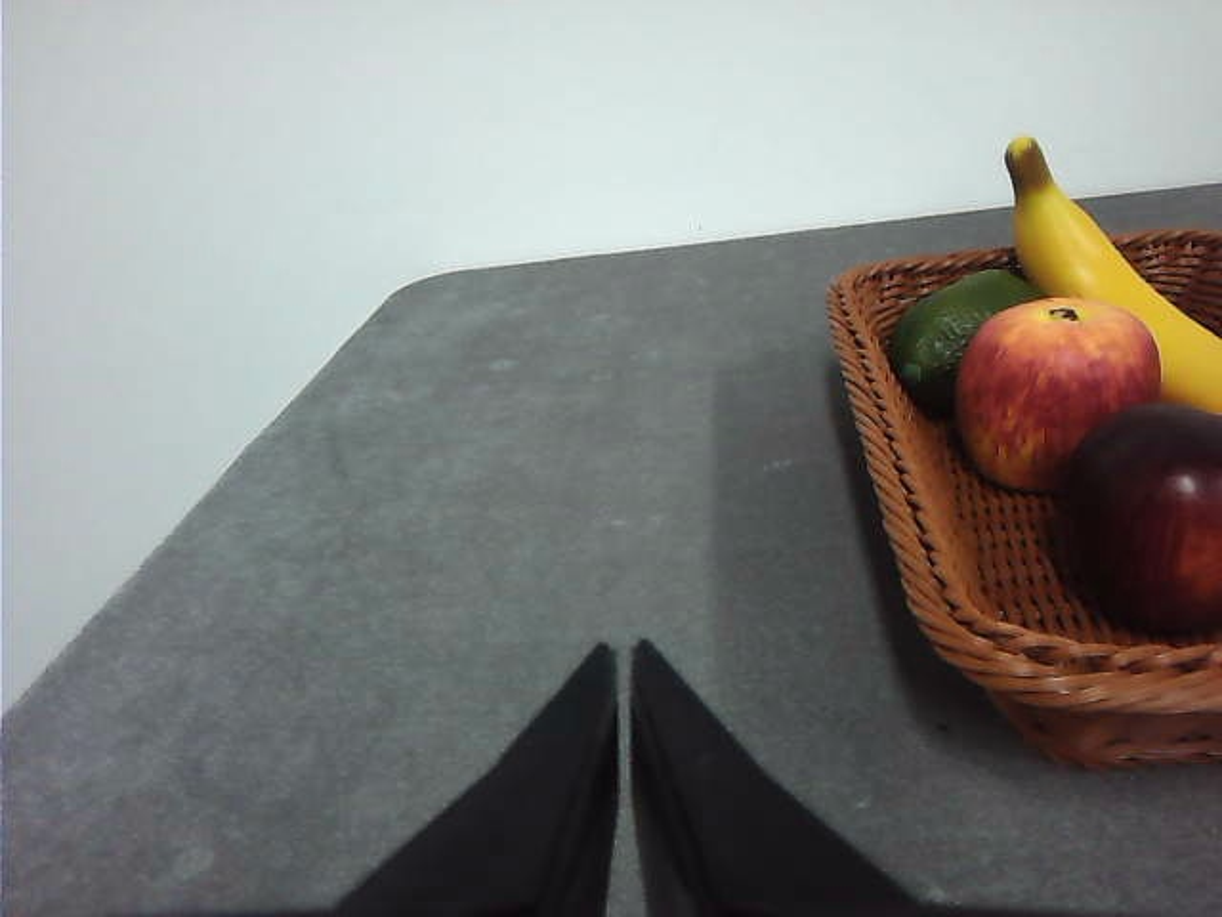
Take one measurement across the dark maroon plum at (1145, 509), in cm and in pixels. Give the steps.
Physical size ≈ 6.9 cm
Endpoints: (1145, 405), (1145, 629)
Size in the image = 629 - 405 = 224 px
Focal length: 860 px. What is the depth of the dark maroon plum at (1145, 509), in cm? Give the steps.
Distance from the camera = focal length · physical size / size in the image = 860 · 6.9 / 224 = 26.5 cm
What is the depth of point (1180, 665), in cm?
19.8
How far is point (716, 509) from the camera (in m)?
0.38
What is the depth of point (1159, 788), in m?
0.24
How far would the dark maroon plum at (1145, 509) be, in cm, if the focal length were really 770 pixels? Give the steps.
Distance from the camera = focal length · physical size / size in the image = 770 · 6.9 / 224 = 23.7 cm
